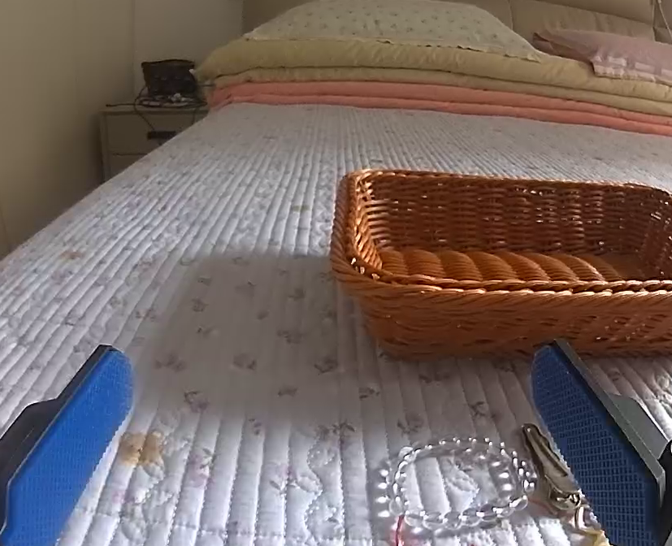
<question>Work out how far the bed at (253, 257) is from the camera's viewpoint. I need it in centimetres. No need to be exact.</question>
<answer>I'd say 38 cm.</answer>
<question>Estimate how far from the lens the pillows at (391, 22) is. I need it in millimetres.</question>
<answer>It's roughly 1103 mm from the lens.</answer>
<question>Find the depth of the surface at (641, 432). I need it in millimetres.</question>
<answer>Around 73 mm.</answer>
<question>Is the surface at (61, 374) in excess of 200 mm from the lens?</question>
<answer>Yes.</answer>
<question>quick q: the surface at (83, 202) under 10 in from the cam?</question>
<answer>No.</answer>
